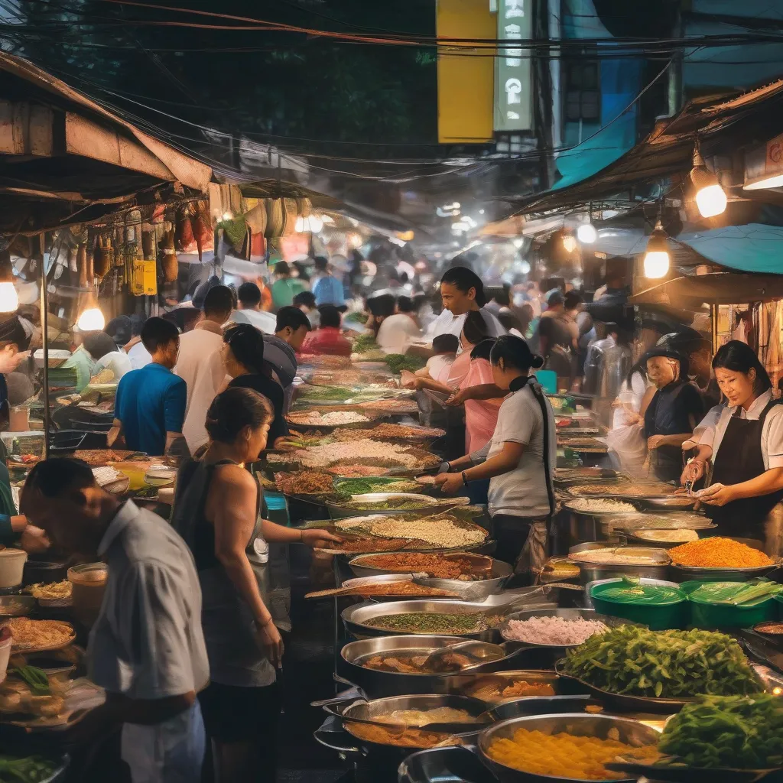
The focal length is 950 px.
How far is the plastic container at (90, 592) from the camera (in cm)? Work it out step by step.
Opposite edges: (80, 564), (90, 629)
Real span ≈ 29.7 cm
Apparent span = √((90 − 80)² + (629 − 564)²) = 66 px
Distance from the camera = focal length × real span ÷ apparent span = 950 × 29.7 ÷ 66 = 427.5 cm
